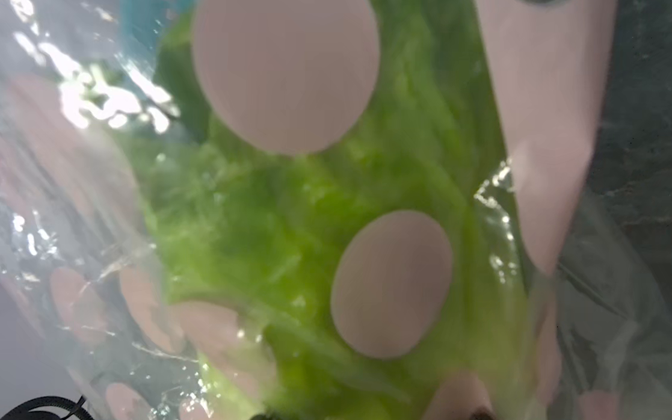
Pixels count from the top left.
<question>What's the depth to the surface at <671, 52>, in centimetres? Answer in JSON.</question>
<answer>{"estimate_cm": 12}</answer>
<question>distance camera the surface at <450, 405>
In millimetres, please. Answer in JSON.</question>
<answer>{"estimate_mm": 91}</answer>
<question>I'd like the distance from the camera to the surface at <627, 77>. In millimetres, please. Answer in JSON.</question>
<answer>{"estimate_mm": 127}</answer>
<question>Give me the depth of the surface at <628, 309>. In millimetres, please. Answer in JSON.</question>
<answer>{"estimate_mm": 124}</answer>
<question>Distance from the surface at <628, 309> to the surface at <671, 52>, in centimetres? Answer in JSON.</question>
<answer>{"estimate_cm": 8}</answer>
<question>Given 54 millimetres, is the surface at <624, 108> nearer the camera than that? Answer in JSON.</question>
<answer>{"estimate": false}</answer>
